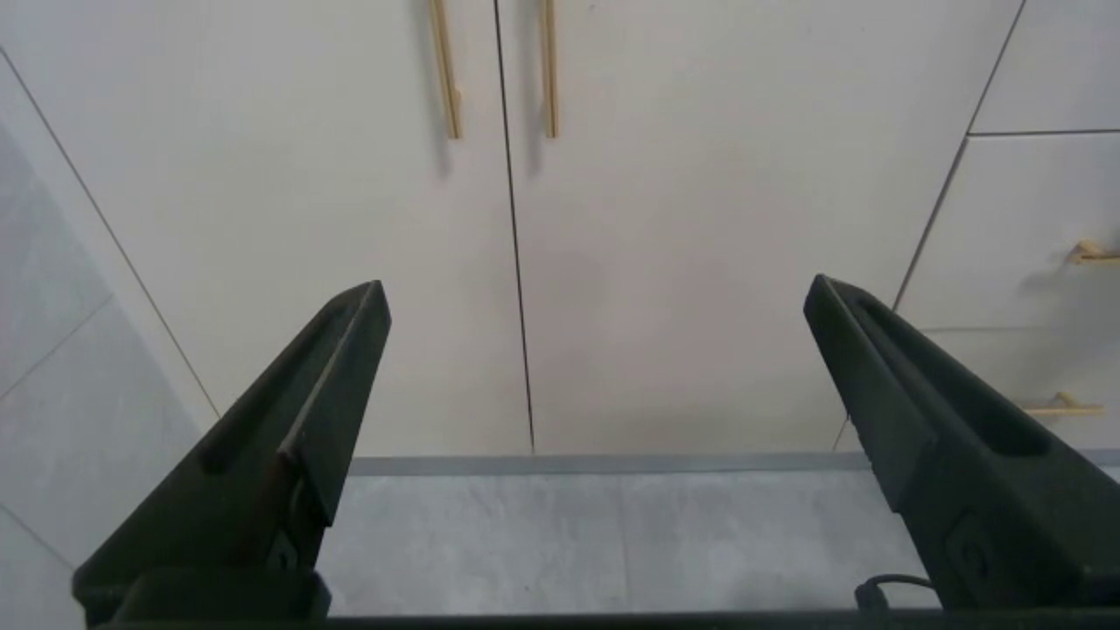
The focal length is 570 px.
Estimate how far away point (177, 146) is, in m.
0.48
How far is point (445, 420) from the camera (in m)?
0.69
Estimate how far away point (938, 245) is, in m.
0.54
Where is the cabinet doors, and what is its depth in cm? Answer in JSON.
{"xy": [702, 228], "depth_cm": 53.2}
